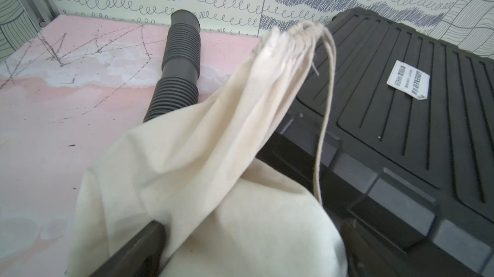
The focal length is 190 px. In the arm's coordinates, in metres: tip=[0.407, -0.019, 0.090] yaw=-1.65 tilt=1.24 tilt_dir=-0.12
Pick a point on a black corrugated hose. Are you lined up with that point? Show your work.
Black corrugated hose: at (180, 65)
Going straight down, the gripper lands at: (239, 261)
Offset right in the picture ~ -0.080 m
Offset up in the picture ~ 0.167 m
Picture right, in the arm's axes = (cos(yaw), sin(yaw)) = (cos(-1.65), sin(-1.65)) = (-0.079, -0.997)
Picture up, in the arm's axes = (-sin(yaw), cos(yaw)) = (0.997, -0.079)
Move = offset right * picture right + offset up * picture up = -0.080 * (-0.079, -0.997) + 0.167 * (0.997, -0.079) = (0.173, 0.067) m
New position = tip + move = (0.407, -0.019) + (0.173, 0.067) = (0.580, 0.048) m
Distance to move = sqrt(0.173**2 + 0.067**2) = 0.186 m
Lined up (within 0.02 m)? 0.186 >= 0.02, so no
